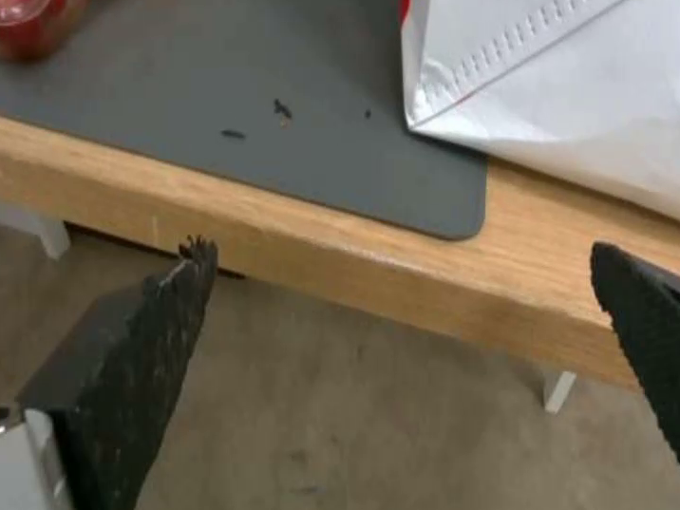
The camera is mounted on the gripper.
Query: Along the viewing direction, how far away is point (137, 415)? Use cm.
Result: About 9.0 cm
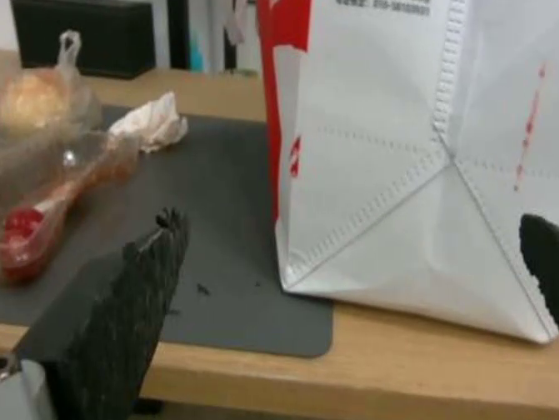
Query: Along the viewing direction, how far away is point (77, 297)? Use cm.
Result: About 8.9 cm
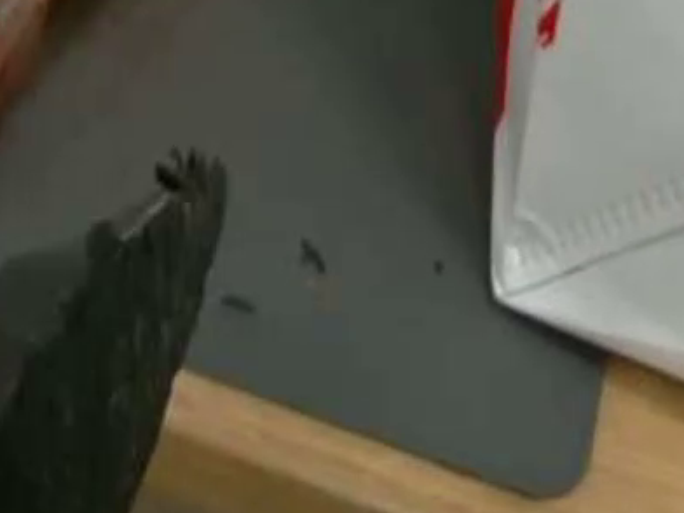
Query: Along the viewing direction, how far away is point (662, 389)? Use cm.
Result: About 25.4 cm
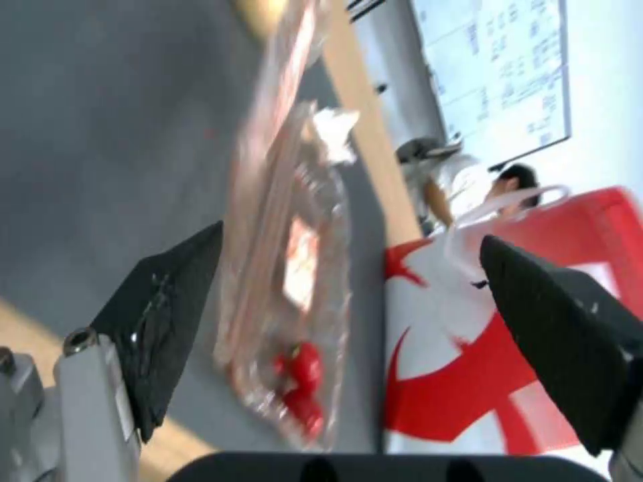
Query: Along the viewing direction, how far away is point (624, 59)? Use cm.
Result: About 230.0 cm
